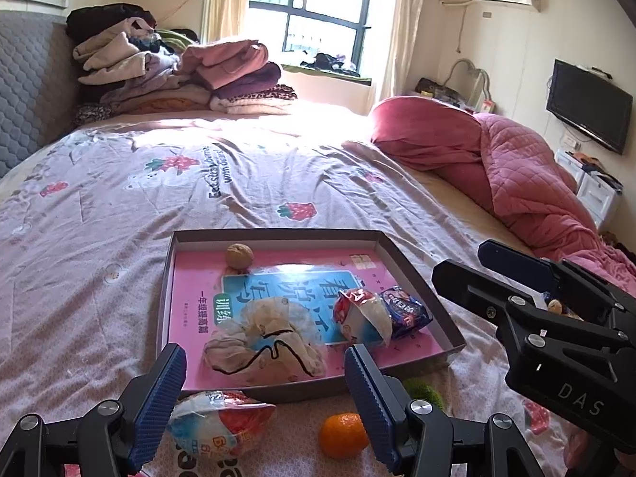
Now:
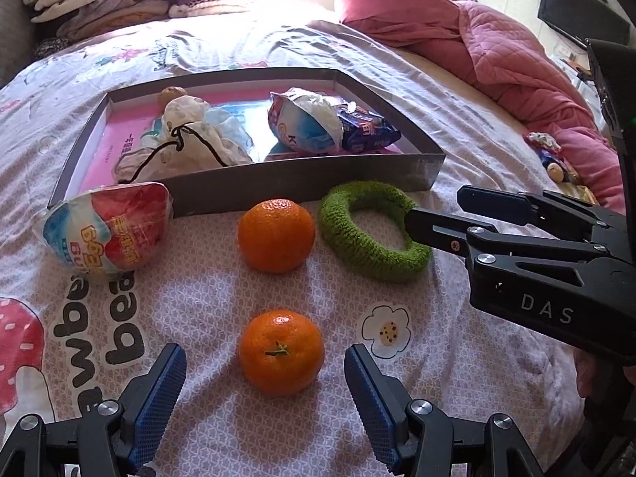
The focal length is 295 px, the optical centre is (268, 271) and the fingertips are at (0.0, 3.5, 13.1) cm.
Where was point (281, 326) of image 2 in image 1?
out of view
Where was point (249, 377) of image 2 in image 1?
out of view
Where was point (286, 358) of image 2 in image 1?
out of view
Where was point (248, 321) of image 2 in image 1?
out of view
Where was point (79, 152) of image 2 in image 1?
[162, 313]
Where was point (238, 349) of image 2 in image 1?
out of view
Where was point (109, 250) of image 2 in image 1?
[233, 451]
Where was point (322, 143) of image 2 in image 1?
[376, 346]
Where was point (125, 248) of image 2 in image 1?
[245, 449]
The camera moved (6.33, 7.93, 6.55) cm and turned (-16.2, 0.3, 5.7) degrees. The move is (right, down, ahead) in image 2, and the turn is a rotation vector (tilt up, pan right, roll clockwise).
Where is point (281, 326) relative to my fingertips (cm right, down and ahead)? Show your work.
Match in image 1: out of view, so can't triangulate
Estimated depth ~ 12.5 cm
Right of the camera = (x - centre x) * depth / focal length = (281 - 268) * 12.5 / 295 = 0.6 cm
Down from the camera = (y - centre y) * depth / focal length = (326 - 271) * 12.5 / 295 = 2.3 cm
Offset = (right, down, depth) - fingertips = (0.6, 2.3, 12.5) - (0.0, 3.5, 13.1) = (0.6, -1.2, -0.6) cm
Would the fingertips close on that exact spot? maybe
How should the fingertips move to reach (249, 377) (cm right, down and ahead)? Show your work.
Match in image 1: out of view, so can't triangulate
Estimated depth ~ 12.3 cm
Right of the camera ~ -0.8 cm
Down from the camera ~ 4.6 cm
Offset = (right, down, depth) - fingertips = (-0.8, 4.6, 12.3) - (0.0, 3.5, 13.1) = (-0.8, 1.1, -0.8) cm
Would the fingertips close on that exact spot? yes
